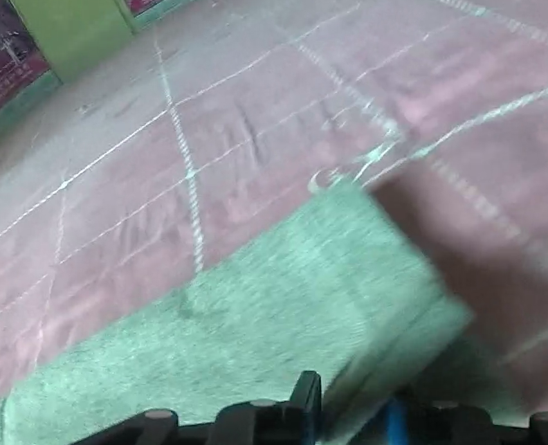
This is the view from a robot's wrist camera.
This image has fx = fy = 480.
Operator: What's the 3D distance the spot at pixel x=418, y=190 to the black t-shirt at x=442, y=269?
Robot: Can't see any black t-shirt.
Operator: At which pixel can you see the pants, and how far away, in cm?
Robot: x=303, y=298, 20.5 centimeters
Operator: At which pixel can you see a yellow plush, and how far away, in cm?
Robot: No yellow plush visible.
